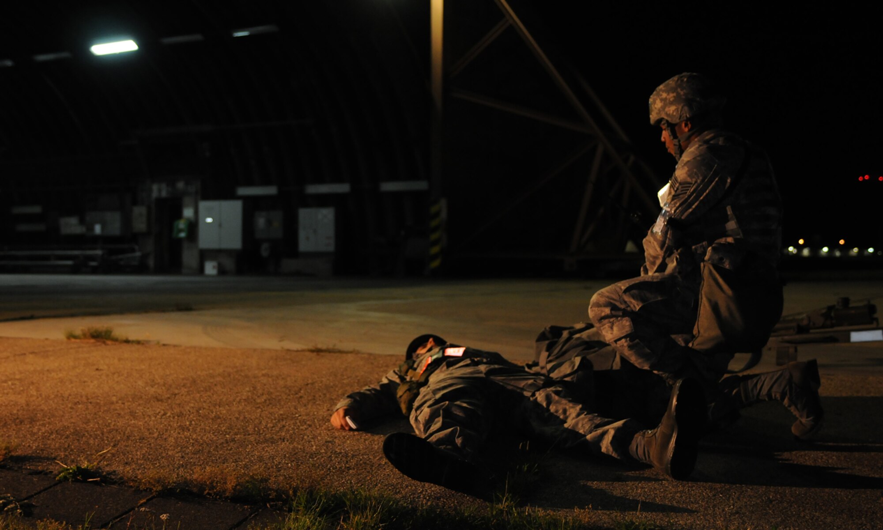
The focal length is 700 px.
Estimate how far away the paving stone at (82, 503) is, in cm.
219.3
